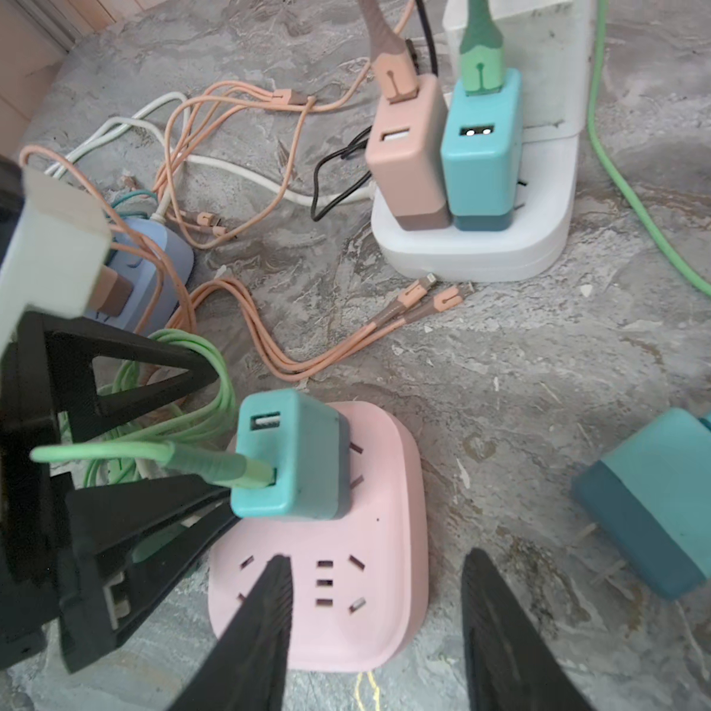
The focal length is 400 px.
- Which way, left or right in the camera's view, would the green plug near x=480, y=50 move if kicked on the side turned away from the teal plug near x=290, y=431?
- Left.
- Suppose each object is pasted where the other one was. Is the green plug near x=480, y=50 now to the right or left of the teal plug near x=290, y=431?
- Left.
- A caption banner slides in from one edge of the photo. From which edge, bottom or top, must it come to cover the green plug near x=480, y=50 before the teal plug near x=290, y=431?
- Top.
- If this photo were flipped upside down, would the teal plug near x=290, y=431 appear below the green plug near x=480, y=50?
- No.
